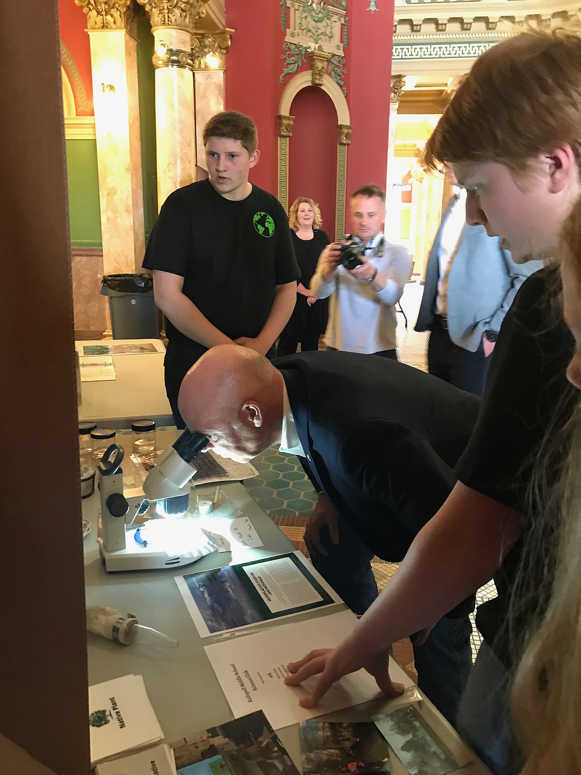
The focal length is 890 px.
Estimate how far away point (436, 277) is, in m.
2.874
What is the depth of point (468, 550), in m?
1.326
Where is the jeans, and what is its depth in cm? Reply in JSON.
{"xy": [439, 643], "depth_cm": 179.3}
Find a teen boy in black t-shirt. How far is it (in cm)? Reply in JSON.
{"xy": [222, 257], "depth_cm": 258.4}
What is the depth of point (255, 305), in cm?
266.7
